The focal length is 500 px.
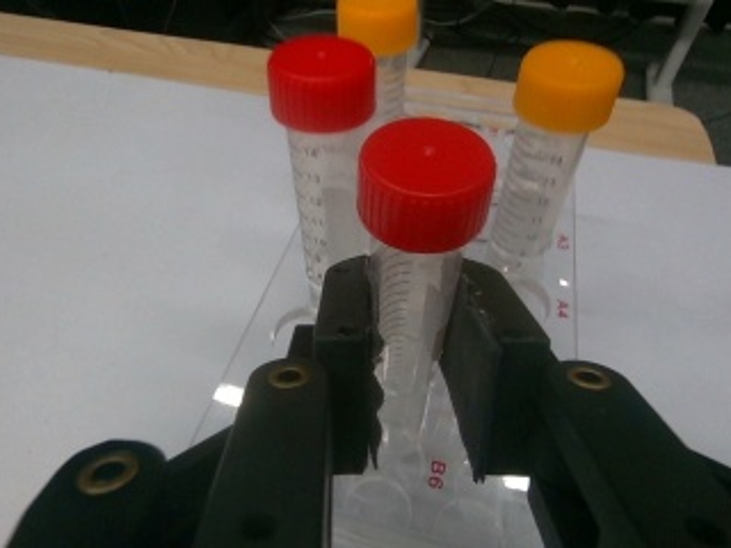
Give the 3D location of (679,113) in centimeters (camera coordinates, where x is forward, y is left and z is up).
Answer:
(34.7, -22.0, 11.3)

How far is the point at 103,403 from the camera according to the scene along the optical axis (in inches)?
7.24

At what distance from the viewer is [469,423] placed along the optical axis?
0.273ft

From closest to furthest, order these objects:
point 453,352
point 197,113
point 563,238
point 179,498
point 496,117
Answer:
point 179,498 → point 453,352 → point 563,238 → point 197,113 → point 496,117

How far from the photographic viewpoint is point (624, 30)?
1.732 meters

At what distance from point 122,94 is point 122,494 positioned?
333 mm

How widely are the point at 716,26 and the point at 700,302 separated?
2.043 m

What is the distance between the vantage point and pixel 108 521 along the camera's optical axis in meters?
0.050

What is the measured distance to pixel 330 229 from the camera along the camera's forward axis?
0.099 metres

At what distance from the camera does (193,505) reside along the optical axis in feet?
0.208

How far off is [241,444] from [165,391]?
0.146m

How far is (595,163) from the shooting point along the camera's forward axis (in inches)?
10.87

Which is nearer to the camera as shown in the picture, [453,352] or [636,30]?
[453,352]

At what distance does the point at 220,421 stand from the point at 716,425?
0.178 metres

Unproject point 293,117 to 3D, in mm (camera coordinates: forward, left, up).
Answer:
(94, 14, 30)

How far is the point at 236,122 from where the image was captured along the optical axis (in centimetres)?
30.3

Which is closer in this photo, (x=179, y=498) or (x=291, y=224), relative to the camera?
(x=179, y=498)

